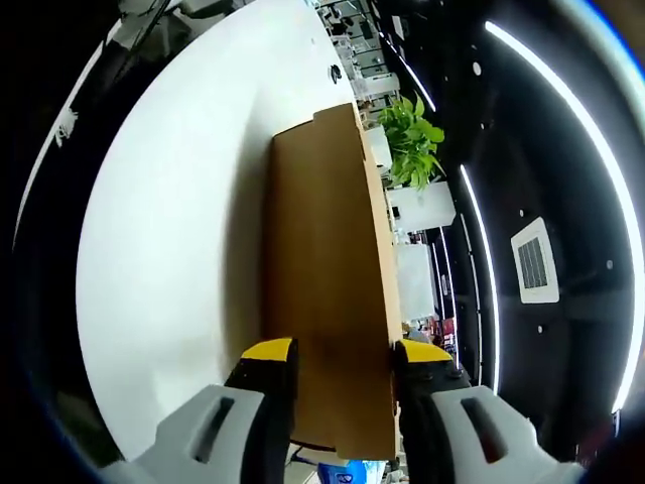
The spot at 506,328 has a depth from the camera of 8.5 feet.
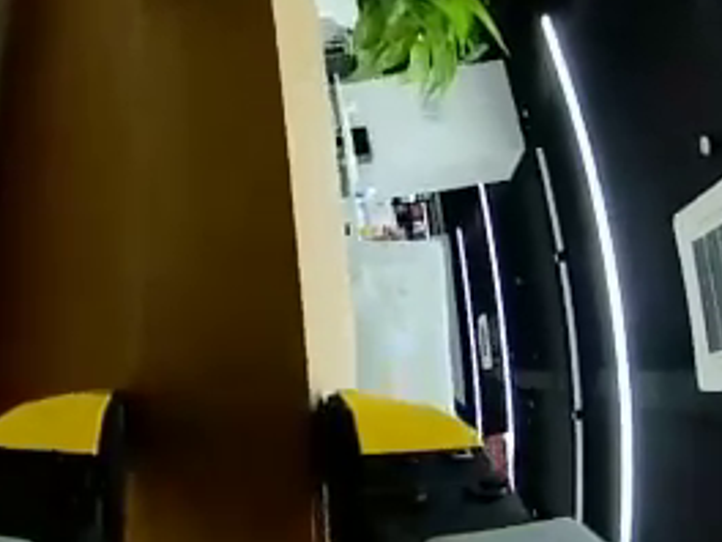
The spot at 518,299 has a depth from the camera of 18.6 feet.
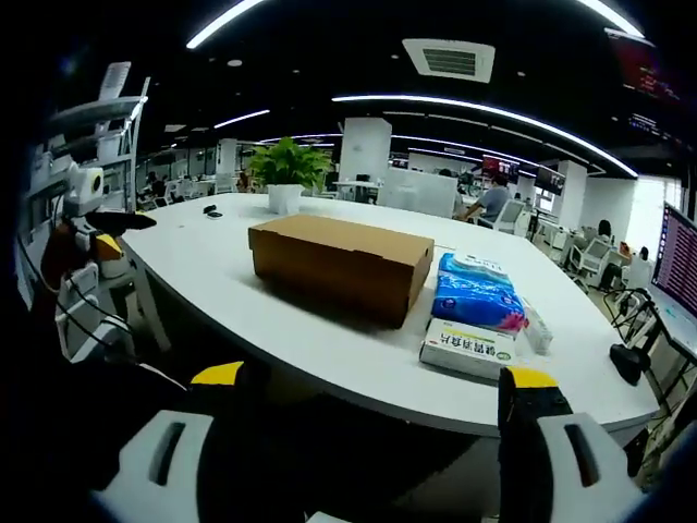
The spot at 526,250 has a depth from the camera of 2.7 feet.
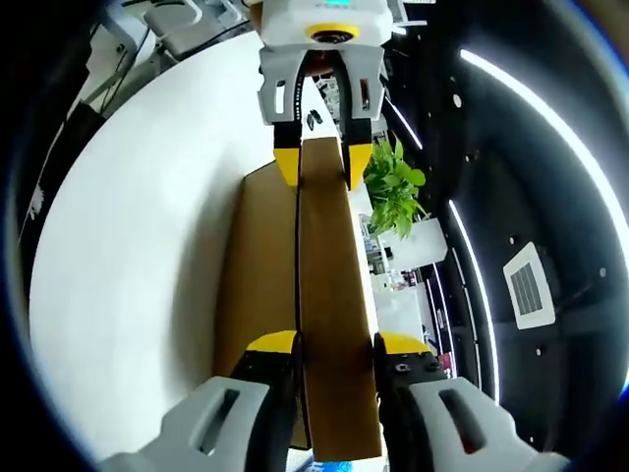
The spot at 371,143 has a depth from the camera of 0.5 feet.
